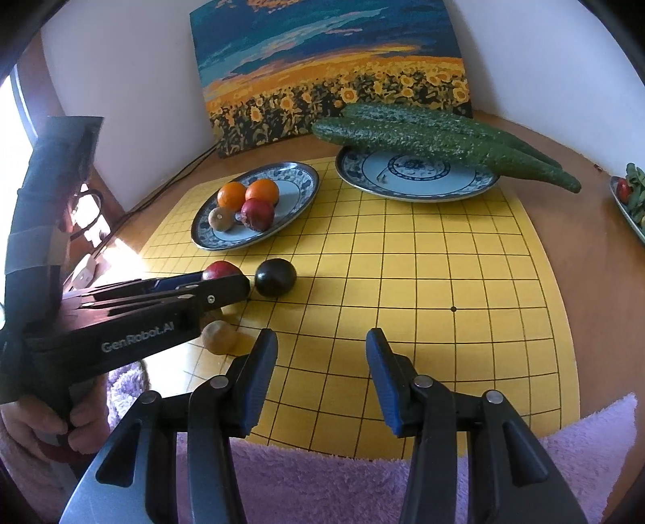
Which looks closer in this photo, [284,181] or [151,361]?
[151,361]

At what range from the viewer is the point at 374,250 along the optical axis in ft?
0.588

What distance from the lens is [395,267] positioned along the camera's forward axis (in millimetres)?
164

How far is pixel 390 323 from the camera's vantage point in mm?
140

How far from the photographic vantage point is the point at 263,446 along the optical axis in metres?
0.098

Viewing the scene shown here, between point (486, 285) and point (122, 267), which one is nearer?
point (486, 285)

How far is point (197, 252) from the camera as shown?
23.7 cm

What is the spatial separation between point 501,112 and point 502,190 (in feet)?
1.011

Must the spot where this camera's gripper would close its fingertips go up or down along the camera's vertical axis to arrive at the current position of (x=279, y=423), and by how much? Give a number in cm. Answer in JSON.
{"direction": "down", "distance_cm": 4.7}

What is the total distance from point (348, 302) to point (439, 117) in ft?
0.696

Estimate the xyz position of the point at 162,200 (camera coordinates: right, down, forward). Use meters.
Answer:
(-0.327, -0.143, 0.410)

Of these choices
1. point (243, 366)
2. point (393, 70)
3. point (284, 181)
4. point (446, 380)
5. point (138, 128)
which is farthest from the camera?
point (138, 128)

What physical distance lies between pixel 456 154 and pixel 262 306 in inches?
8.00

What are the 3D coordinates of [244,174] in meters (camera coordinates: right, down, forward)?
(-0.103, -0.125, 0.293)

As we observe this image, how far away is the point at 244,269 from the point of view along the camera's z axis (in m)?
0.201

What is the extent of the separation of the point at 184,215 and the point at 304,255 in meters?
0.230

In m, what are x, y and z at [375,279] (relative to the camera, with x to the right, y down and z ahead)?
(0.034, 0.006, 0.163)

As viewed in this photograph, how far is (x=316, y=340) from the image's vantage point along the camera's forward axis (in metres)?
0.145

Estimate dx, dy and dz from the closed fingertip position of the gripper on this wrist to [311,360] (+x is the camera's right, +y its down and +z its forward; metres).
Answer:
(-0.008, 0.015, 0.008)

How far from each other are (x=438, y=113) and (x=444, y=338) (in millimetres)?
226

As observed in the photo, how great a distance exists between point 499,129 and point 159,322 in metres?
0.295

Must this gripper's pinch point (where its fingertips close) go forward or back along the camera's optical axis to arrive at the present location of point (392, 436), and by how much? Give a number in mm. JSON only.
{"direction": "back", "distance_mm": 30}

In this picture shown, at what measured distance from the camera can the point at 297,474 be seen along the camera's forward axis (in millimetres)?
85

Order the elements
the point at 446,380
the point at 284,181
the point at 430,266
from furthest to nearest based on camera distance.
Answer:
the point at 284,181, the point at 430,266, the point at 446,380

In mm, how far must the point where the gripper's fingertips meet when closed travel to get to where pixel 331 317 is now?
25

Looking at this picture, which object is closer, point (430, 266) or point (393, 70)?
point (430, 266)

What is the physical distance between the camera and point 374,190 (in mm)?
203
